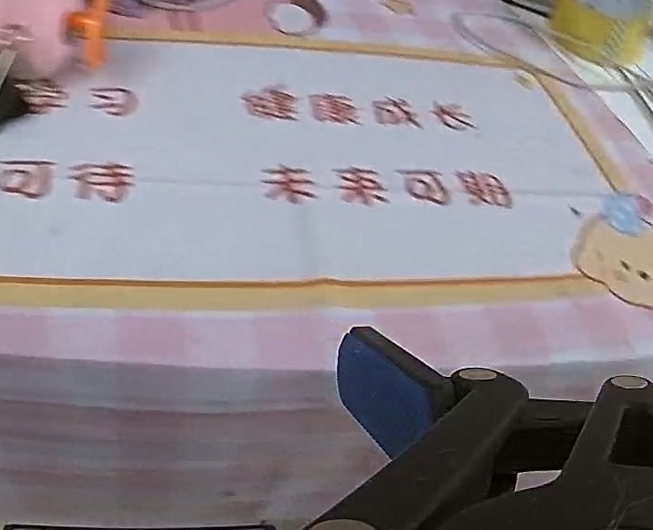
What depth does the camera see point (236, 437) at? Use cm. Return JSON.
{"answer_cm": 27.5}

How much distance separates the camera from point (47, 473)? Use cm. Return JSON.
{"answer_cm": 27.2}

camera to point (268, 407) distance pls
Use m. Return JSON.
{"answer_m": 0.269}

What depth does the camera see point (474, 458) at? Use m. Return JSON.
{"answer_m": 0.080}

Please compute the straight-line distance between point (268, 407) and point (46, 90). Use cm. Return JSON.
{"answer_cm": 20.5}

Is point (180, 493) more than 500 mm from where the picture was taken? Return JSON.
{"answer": false}

